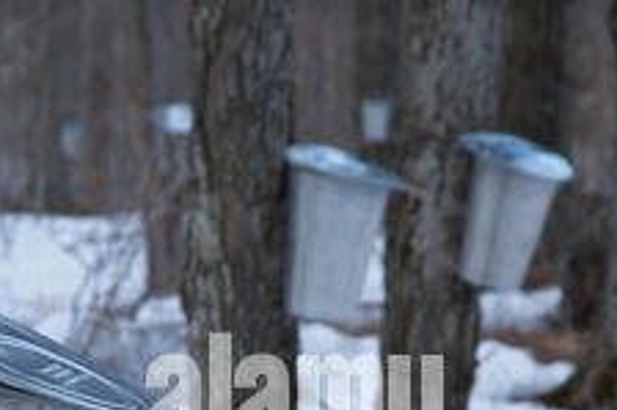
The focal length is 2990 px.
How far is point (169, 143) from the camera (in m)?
15.31
